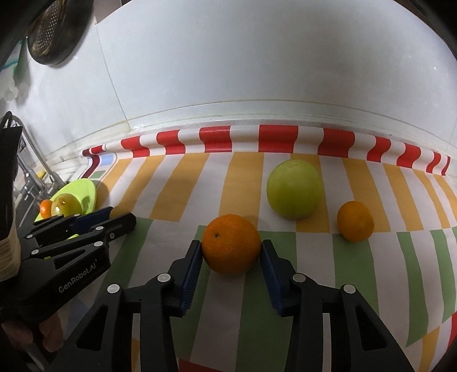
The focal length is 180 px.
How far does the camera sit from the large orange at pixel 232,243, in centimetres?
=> The camera is 10.2 centimetres from the large orange at pixel 232,243.
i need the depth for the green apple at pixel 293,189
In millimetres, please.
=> That's 125 millimetres.
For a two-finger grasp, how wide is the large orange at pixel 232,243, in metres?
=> 0.038 metres wide.
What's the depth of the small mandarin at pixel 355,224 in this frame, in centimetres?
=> 10.9 centimetres from the camera.
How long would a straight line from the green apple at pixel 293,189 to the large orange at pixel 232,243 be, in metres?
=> Close to 0.061 metres.
